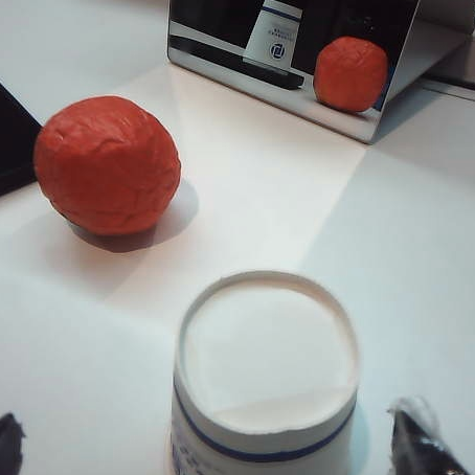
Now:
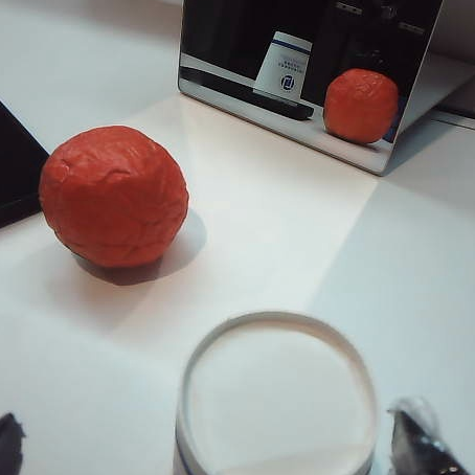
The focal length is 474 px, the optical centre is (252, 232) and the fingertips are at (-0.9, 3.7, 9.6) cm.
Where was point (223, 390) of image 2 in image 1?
[217, 342]
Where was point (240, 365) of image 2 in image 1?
[232, 320]
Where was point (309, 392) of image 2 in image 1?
[297, 343]
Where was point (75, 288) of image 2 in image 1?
[72, 255]
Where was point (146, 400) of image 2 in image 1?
[144, 357]
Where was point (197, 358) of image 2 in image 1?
[192, 314]
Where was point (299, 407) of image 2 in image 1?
[288, 356]
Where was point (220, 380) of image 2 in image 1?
[214, 333]
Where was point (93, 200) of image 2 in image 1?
[87, 169]
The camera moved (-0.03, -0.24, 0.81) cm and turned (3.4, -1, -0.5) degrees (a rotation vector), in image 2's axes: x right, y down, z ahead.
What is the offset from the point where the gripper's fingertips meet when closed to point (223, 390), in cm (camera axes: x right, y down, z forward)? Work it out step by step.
Match in image 1: (217, 342)
Lens distortion: small
Corrected for the turn = (217, 342) rotated by (-3.4, 1, 0.5) degrees = (224, 372)
Disparity in y = 372 - 390 = -18 px
Pixels from centre = 372 - 232 = 140 px
Depth = (focal length * move down - pixels from centre * move ahead) / disparity = (474 * (-0.24) - 140 * 0.81) / (-18) = (-113.76 - 113.4) / (-18) = -227.16 / (-18) = 12.6 cm
Right of the camera = (x - centre x) * depth / focal length = (223 - 252) * 12.6 / 474 = -0.8 cm
Down from the camera = (y - centre y) * depth / focal length = (390 - 232) * 12.6 / 474 = 4.2 cm
Offset = (right, down, depth) - fingertips = (-0.8, 4.2, 12.6) - (-0.9, 3.7, 9.6) = (0.1, 0.5, 3.0) cm
Is that point where the fingertips would close? no
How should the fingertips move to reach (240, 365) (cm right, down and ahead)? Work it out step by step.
Match in image 1: (232, 320)
Lens distortion: small
Corrected for the turn = (232, 320) rotated by (-3.4, 1, 0.5) degrees = (239, 349)
Disparity in y = 349 - 365 = -16 px
Pixels from centre = 349 - 232 = 117 px
Depth = (focal length * move down - pixels from centre * move ahead) / disparity = (474 * (-0.24) - 117 * 0.81) / (-16) = (-113.76 - 94.77) / (-16) = -208.53 / (-16) = 13.0 cm
Right of the camera = (x - centre x) * depth / focal length = (240 - 252) * 13.0 / 474 = -0.3 cm
Down from the camera = (y - centre y) * depth / focal length = (365 - 232) * 13.0 / 474 = 3.6 cm
Offset = (right, down, depth) - fingertips = (-0.3, 3.6, 13.0) - (-0.9, 3.7, 9.6) = (0.6, -0.1, 3.4) cm
Is that point where the fingertips would close? no
